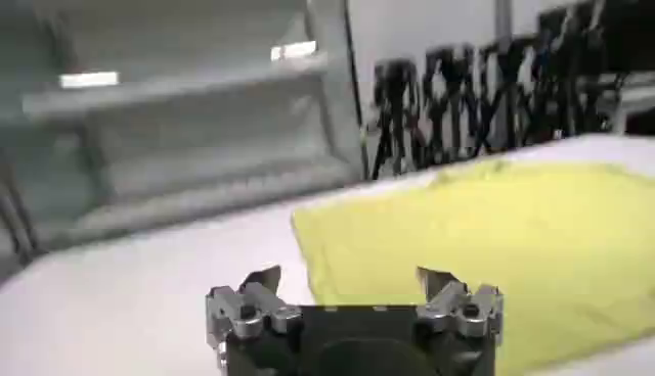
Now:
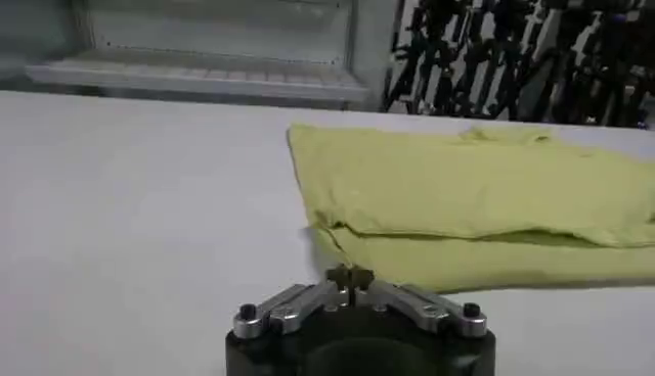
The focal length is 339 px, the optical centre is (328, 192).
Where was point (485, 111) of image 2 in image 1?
[462, 153]
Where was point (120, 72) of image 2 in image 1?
[139, 210]
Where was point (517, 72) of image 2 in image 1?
[479, 113]
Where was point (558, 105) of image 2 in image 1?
[527, 129]
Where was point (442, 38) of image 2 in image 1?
[403, 105]
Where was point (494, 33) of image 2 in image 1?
[447, 87]
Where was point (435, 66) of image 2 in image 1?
[405, 128]
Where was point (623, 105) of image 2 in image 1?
[583, 113]
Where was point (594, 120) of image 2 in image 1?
[560, 133]
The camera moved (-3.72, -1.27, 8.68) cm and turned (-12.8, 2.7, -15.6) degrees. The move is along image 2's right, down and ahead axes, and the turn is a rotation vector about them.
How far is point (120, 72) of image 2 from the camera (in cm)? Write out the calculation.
Same point in image 1: (139, 210)
Lens distortion: small
Without the rotation = (139, 210) rotated by (12.8, -2.7, 15.6) degrees = (124, 77)
Disparity in y = 77 - 72 = 5 px, too small to triangulate
Estimated depth ≈ 92.1 cm
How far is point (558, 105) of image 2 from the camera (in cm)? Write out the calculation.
Same point in image 1: (527, 129)
Lens distortion: small
Without the rotation = (527, 129) rotated by (12.8, -2.7, 15.6) degrees = (535, 107)
Disparity in x = 535 - 558 = -23 px
Pixels from centre = 535 - 328 = 207 px
Depth = (focal length * move right - pixels from centre * move ahead) / disparity = (339 * (-3.72) - 207 * 8.68) / (-23) = (-1261.08 - 1796.76) / (-23) = -3057.84 / (-23) = 132.9 cm
